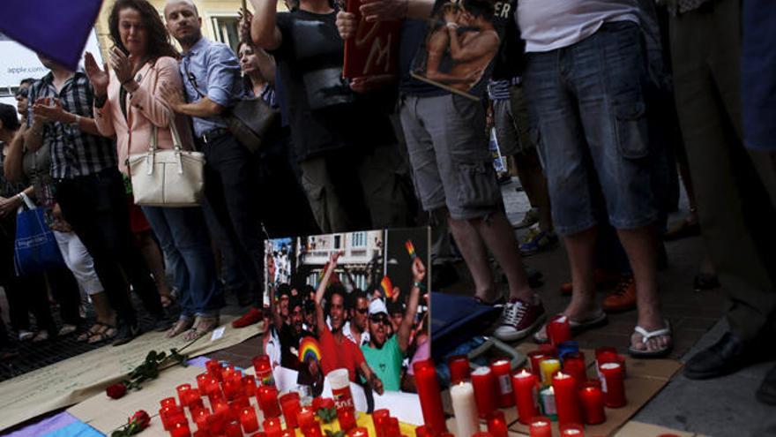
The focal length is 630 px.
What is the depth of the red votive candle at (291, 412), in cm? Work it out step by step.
Edge pixels: (288, 392), (295, 428)
Real size ≈ 11.6 cm
Apparent size = sqrt((295 - 288)^2 + (428 - 392)^2) = 37 px
Distance from the camera = focal length * real size / apparent size = 630 * 11.6 / 37 = 197.5 cm
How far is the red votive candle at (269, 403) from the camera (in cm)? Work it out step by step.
Edge pixels: (265, 385), (270, 418)
Real size ≈ 11.5 cm
Apparent size = sqrt((270 - 265)^2 + (418 - 385)^2) = 33 px
Distance from the camera = focal length * real size / apparent size = 630 * 11.5 / 33 = 219.5 cm
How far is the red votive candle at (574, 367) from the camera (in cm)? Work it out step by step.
Edge pixels: (578, 351), (578, 383)
Real size ≈ 8.8 cm
Apparent size = 383 - 351 = 32 px
Distance from the camera = focal length * real size / apparent size = 630 * 8.8 / 32 = 173.2 cm
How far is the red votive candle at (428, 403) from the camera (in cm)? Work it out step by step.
Edge pixels: (421, 360), (438, 436)
Real size ≈ 21.5 cm
Apparent size = sqrt((438 - 421)^2 + (436 - 360)^2) = 78 px
Distance from the camera = focal length * real size / apparent size = 630 * 21.5 / 78 = 173.7 cm
